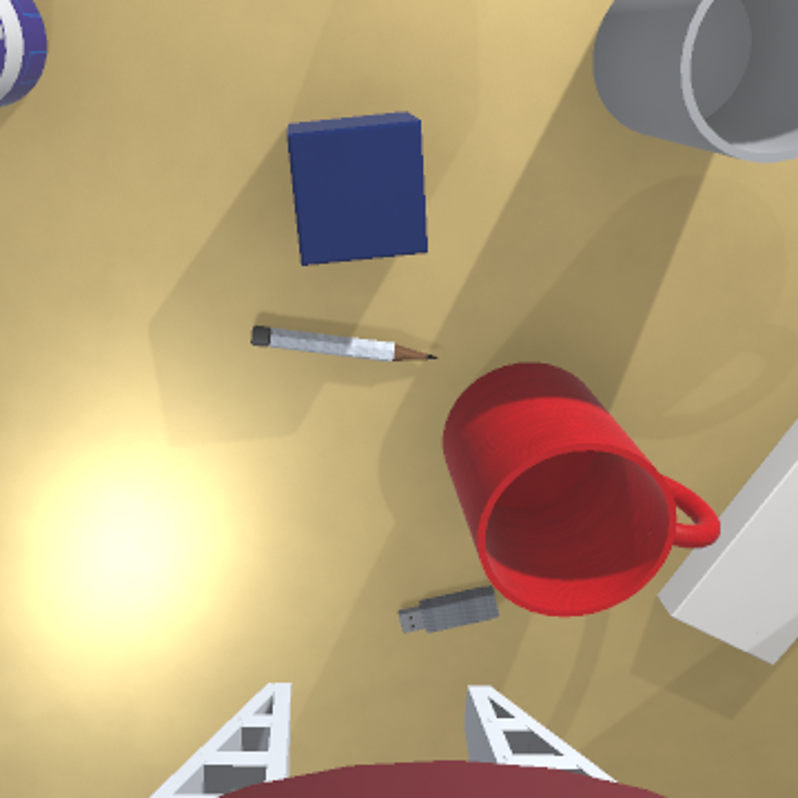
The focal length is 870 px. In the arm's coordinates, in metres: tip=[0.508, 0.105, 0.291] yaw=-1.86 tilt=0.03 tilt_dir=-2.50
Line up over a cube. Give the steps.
Cube: at (357, 187)
Going straight down, the gripper lands at: (325, 256)
Offset right in the picture ≈ 0.010 m
Offset up in the picture ≈ 0.037 m
Picture right, in the arm's axes = (cos(yaw), sin(yaw)) = (cos(-1.86), sin(-1.86)) = (-0.285, -0.958)
Picture up, in the arm's axes = (-sin(yaw), cos(yaw)) = (0.958, -0.285)
Move = offset right × picture right + offset up × picture up = 0.010 × (-0.285, -0.958) + 0.037 × (0.958, -0.285) = (0.033, -0.020) m
New position = tip + move = (0.508, 0.105) + (0.033, -0.020) = (0.541, 0.085) m
Length of the move = √(0.033² + (-0.020)²) = 0.039 m
Already lined up (within 0.02 m)? 0.039 ≥ 0.02, so no
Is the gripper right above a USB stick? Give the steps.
USB stick: at (451, 610)
Going straight down, the gripper lands at: (325, 256)
Offset right in the picture ≈ 0.069 m
Offset up in the picture ≈ -0.182 m
Picture right, in the arm's axes = (cos(yaw), sin(yaw)) = (cos(-1.86), sin(-1.86)) = (-0.285, -0.958)
Picture up, in the arm's axes = (-sin(yaw), cos(yaw)) = (0.958, -0.285)
Move = offset right × picture right + offset up × picture up = 0.069 × (-0.285, -0.958) + (-0.182) × (0.958, -0.285) = (-0.194, -0.014) m
New position = tip + move = (0.508, 0.105) + (-0.194, -0.014) = (0.314, 0.091) m
Length of the move = √((-0.194)² + (-0.014)²) = 0.195 m
Lined up (within 0.02 m)? 0.195 ≥ 0.02, so no
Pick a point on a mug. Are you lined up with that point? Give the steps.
Mug: at (564, 504)
Going straight down, the gripper lands at: (325, 256)
Offset right in the picture ≈ 0.118 m
Offset up in the picture ≈ -0.117 m
Picture right, in the arm's axes = (cos(yaw), sin(yaw)) = (cos(-1.86), sin(-1.86)) = (-0.285, -0.958)
Picture up, in the arm's axes = (-sin(yaw), cos(yaw)) = (0.958, -0.285)
Move = offset right × picture right + offset up × picture up = 0.118 × (-0.285, -0.958) + (-0.117) × (0.958, -0.285) = (-0.146, -0.080) m
New position = tip + move = (0.508, 0.105) + (-0.146, -0.080) = (0.362, 0.025) m
Length of the move = √((-0.146)² + (-0.080)²) = 0.166 m
Lined up (within 0.02 m)? 0.166 ≥ 0.02, so no
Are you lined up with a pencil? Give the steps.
Pencil: at (333, 344)
Going straight down, the gripper lands at: (325, 256)
Offset right in the picture ≈ 0.004 m
Offset up in the picture ≈ -0.038 m
Picture right, in the arm's axes = (cos(yaw), sin(yaw)) = (cos(-1.86), sin(-1.86)) = (-0.285, -0.958)
Picture up, in the arm's axes = (-sin(yaw), cos(yaw)) = (0.958, -0.285)
Move = offset right × picture right + offset up × picture up = 0.004 × (-0.285, -0.958) + (-0.038) × (0.958, -0.285) = (-0.038, 0.007) m
New position = tip + move = (0.508, 0.105) + (-0.038, 0.007) = (0.470, 0.112) m
Length of the move = √((-0.038)² + 0.007²) = 0.039 m
Lined up (within 0.02 m)? 0.039 ≥ 0.02, so no
